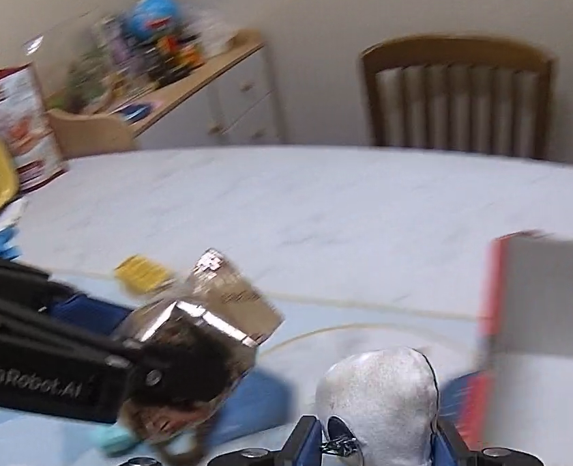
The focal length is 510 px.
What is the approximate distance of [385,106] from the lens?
121.6 centimetres

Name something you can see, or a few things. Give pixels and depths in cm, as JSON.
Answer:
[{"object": "white tooth-shaped plush", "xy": [383, 425], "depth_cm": 11.7}]

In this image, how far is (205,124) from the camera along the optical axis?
111.1 cm

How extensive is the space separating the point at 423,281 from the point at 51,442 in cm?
36.5

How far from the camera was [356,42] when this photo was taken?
1.243 m

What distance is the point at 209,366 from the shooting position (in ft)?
0.596

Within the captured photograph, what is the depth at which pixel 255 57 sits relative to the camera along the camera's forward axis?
1.287m

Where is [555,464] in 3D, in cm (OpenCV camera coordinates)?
(17.2, 14.8, 27.3)

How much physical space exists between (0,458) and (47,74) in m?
0.854

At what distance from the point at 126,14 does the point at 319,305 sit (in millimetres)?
1148

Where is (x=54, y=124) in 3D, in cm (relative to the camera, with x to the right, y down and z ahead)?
(-46.2, -22.3, 92.5)

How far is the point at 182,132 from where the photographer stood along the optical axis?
103.1 cm

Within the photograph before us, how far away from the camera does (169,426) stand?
0.572 feet

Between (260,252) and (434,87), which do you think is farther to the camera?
(434,87)

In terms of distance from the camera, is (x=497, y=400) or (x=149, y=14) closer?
(x=497, y=400)

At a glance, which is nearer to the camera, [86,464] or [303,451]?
[303,451]

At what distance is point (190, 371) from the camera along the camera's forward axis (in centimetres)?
17.8

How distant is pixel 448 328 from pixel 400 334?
0.041 meters
